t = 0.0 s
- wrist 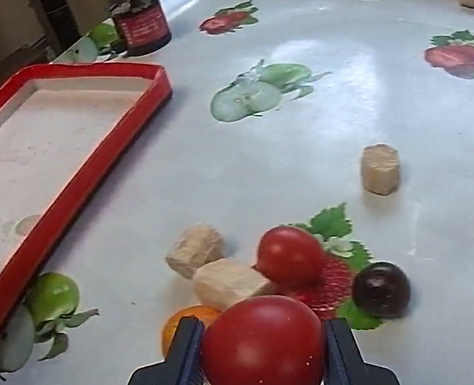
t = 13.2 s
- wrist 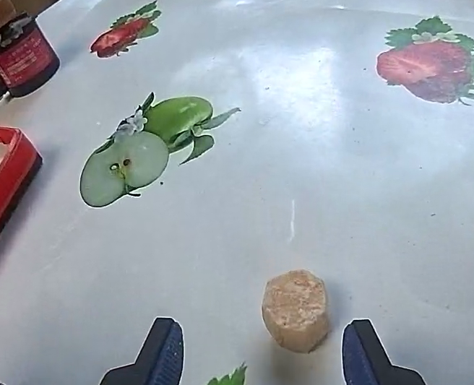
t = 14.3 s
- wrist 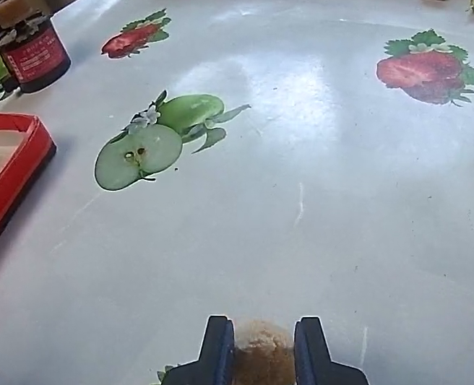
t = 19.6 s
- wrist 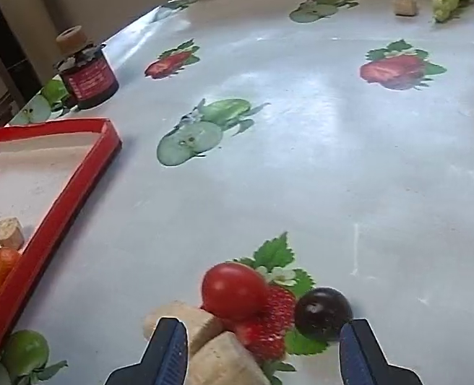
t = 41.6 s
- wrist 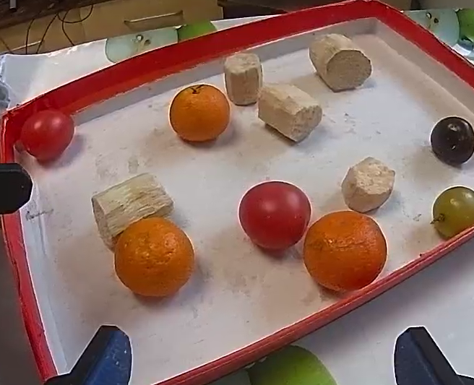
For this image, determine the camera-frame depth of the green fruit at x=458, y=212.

20.2 centimetres

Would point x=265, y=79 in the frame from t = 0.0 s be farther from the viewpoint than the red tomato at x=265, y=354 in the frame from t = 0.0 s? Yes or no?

Yes

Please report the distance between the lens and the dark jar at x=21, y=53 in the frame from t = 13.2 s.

34.5 centimetres

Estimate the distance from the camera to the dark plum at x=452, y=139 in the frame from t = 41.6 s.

23.7 centimetres

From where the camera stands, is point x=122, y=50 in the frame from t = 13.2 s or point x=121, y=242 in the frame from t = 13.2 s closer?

Point x=121, y=242 in the frame from t = 13.2 s

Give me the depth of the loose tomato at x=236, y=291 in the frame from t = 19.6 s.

21.7 centimetres

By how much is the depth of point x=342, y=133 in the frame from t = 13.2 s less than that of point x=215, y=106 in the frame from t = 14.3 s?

6.4 centimetres

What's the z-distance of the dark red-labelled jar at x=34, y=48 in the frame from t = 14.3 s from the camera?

36.0 centimetres

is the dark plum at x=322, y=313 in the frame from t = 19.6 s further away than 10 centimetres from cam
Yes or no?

Yes

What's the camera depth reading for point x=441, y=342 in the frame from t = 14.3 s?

14.8 centimetres

